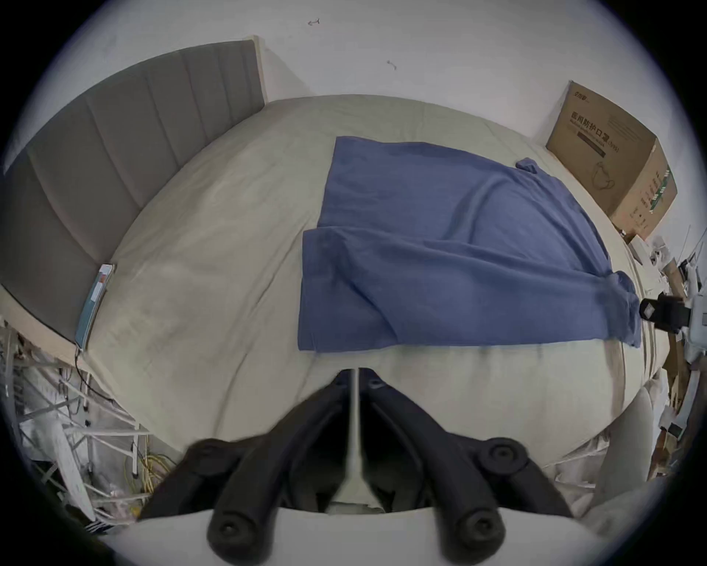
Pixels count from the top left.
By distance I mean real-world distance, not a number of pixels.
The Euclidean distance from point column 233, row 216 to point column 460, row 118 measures 86 centimetres.
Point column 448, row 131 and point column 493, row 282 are 52 centimetres apart.
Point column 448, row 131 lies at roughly 45 centimetres from the camera.
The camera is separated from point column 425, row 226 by 24 centimetres.
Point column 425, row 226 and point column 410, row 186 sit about 8 centimetres from each other.
